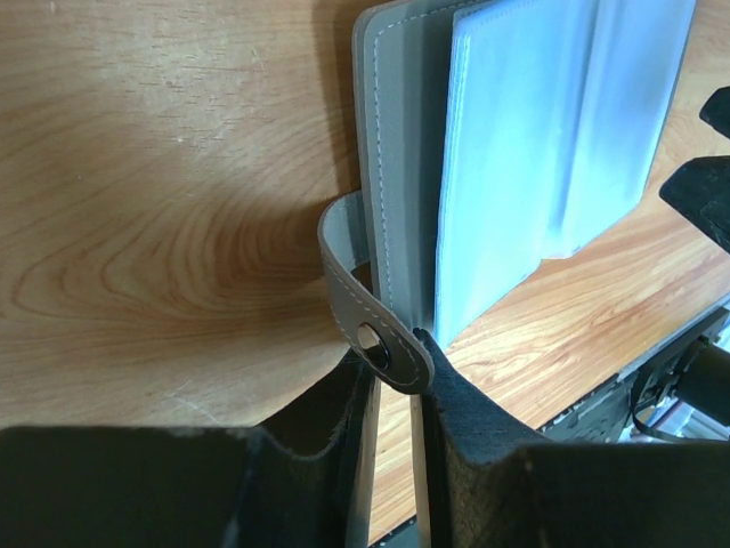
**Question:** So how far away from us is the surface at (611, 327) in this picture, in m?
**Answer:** approx. 0.304 m

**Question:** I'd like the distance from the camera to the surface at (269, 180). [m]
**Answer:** approx. 0.108 m

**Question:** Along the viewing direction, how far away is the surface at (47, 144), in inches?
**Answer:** approx. 3.2 in

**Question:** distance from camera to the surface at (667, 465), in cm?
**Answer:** approx. 3.0 cm

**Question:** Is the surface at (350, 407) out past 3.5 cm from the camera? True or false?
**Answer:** true

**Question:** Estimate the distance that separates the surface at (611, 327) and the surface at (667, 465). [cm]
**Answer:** approx. 30.7 cm

